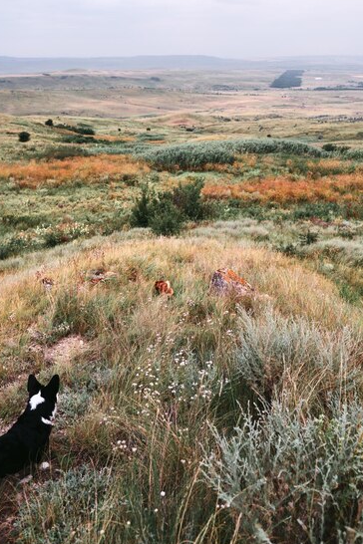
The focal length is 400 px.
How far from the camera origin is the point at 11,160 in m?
27.3

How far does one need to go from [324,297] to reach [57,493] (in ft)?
13.5

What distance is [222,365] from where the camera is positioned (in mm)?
3343

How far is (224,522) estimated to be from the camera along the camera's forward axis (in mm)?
1714

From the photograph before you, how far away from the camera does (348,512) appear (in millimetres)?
1686

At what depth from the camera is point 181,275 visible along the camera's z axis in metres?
6.11

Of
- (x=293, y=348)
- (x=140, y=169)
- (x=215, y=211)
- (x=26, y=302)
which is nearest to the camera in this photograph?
(x=293, y=348)

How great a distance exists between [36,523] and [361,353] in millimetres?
2674

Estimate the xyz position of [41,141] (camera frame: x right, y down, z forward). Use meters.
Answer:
(-13.80, -12.84, 38.73)

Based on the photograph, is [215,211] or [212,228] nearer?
[212,228]

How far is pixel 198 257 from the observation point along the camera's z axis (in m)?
7.38

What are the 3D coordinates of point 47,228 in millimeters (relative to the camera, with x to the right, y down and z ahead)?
(-4425, -1438, 13050)

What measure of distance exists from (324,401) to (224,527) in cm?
131

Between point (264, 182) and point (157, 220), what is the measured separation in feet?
34.0

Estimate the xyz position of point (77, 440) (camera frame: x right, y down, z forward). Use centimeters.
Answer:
(-68, 110, 262)

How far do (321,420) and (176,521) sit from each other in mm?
789

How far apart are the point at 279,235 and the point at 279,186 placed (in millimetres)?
8568

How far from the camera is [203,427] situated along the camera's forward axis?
243 cm

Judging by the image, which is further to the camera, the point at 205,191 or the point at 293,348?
the point at 205,191

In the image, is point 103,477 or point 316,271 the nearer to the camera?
point 103,477

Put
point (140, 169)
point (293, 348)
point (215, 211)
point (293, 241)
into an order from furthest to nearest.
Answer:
point (140, 169) > point (215, 211) > point (293, 241) > point (293, 348)

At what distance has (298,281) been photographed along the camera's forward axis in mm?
6005

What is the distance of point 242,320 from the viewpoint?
379 centimetres
